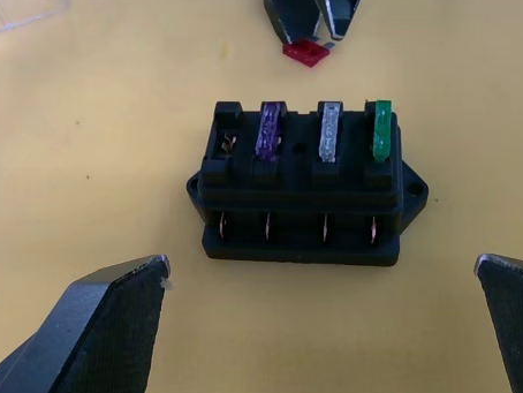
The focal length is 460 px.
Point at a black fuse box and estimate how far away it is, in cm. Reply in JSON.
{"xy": [292, 186], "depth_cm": 13.1}
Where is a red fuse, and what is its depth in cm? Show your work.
Position in the image: (307, 51)
Opposite edges: (284, 48), (326, 56)
Span in pixels = √((326 - 284)² + (56 - 48)²) = 43 px
True span ≈ 1.9 cm
Distance from the camera = focal length · true span / span in pixels = 460 · 1.9 / 43 = 20.3 cm
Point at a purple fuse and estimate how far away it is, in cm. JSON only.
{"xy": [268, 140], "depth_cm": 13.5}
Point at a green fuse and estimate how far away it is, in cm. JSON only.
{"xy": [384, 107], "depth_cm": 13.5}
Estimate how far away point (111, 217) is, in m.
0.17
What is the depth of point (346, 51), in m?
0.20
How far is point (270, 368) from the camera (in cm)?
13.3
